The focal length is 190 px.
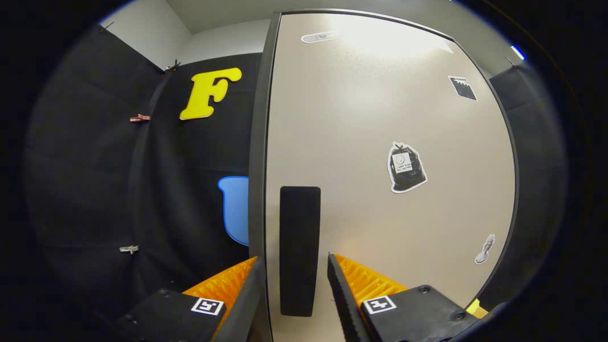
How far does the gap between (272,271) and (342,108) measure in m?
0.189

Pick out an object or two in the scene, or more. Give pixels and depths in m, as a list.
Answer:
- door handle (299, 250): 0.129 m

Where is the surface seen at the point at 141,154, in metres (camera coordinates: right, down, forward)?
(-0.781, -0.098, 0.624)

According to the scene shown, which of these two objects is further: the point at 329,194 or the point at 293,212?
the point at 329,194

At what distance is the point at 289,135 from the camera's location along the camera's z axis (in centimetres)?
16.9

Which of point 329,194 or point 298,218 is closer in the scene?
point 298,218

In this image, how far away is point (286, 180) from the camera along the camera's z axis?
16.2 cm

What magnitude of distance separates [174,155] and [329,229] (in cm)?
77.7

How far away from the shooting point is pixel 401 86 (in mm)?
167

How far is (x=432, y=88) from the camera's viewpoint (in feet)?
0.533

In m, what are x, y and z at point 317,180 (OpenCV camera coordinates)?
(0.012, 0.010, 0.160)

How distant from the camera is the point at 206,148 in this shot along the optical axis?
65.6 cm

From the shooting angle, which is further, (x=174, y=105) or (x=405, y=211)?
(x=174, y=105)

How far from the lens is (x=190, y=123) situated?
0.671 m

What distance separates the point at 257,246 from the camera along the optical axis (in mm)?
151

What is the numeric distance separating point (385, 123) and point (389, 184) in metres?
0.067

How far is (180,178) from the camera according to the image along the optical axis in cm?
63.6

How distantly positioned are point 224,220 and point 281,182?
56.8 centimetres
